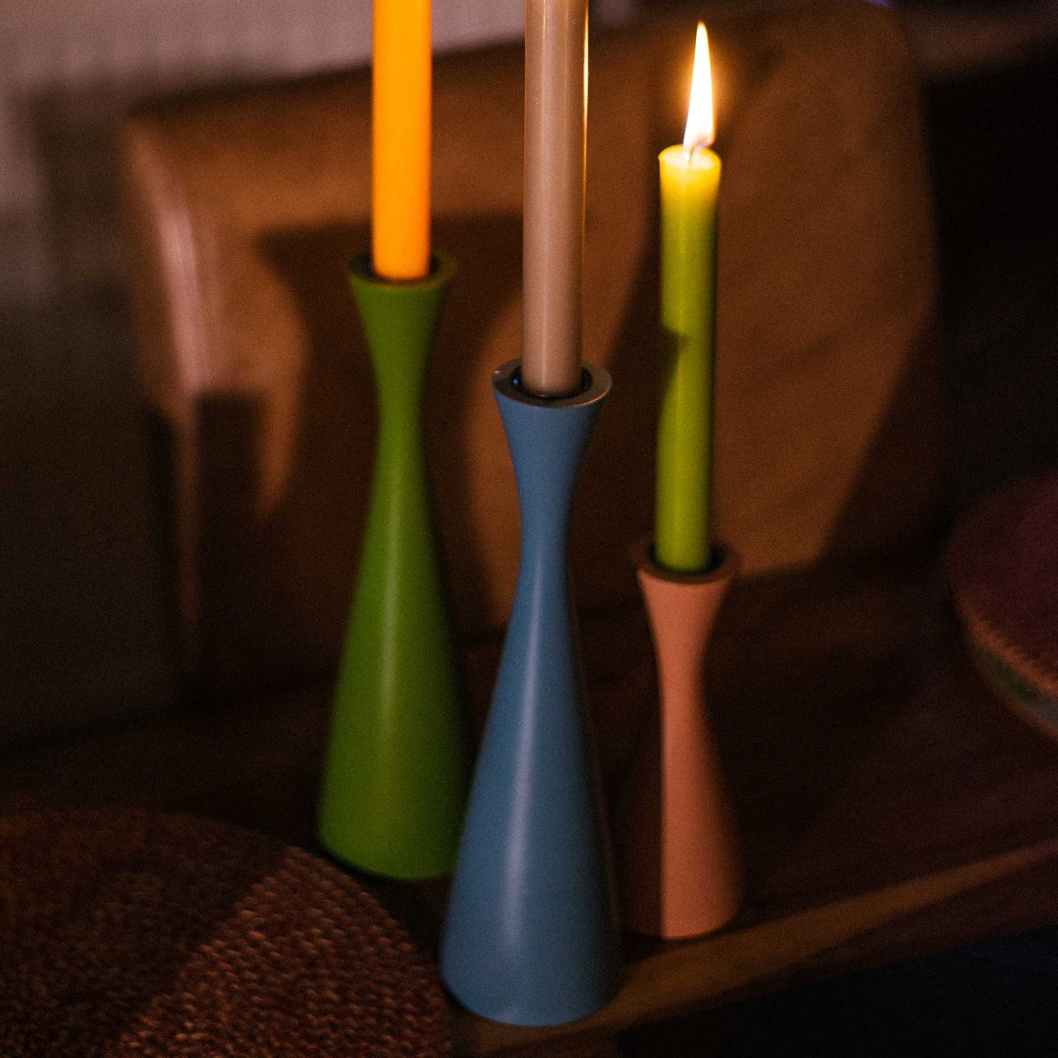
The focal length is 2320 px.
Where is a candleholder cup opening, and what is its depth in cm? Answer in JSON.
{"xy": [526, 396], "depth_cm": 73.3}
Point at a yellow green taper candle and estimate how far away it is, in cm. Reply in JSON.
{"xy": [688, 335], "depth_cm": 76.4}
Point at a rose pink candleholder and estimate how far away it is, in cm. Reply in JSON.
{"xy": [678, 770], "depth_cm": 82.0}
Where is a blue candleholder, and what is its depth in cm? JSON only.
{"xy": [536, 763], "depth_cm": 77.8}
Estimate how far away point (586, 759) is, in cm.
78.5
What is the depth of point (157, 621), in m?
1.007
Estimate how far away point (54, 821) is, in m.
0.858
